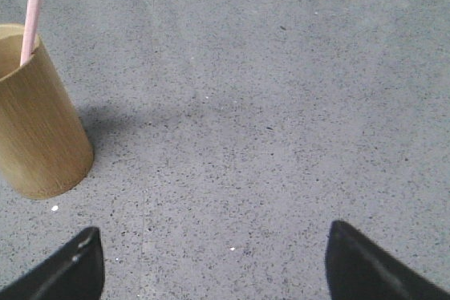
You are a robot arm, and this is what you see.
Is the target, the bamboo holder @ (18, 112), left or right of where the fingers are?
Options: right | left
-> left
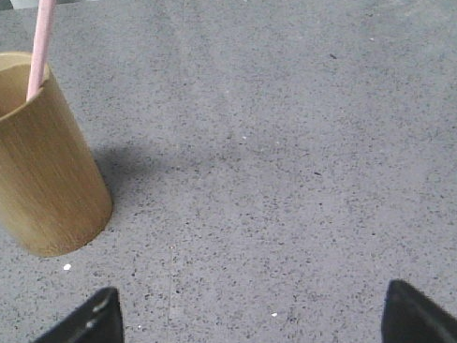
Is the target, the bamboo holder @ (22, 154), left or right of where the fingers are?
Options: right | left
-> left
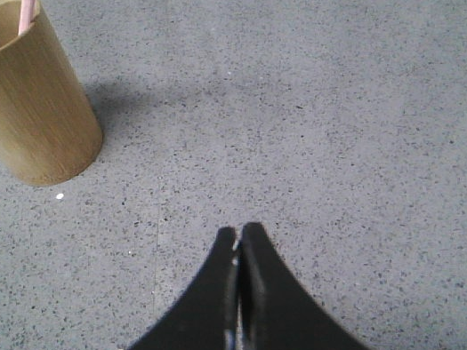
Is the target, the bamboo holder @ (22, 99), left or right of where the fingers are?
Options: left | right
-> left
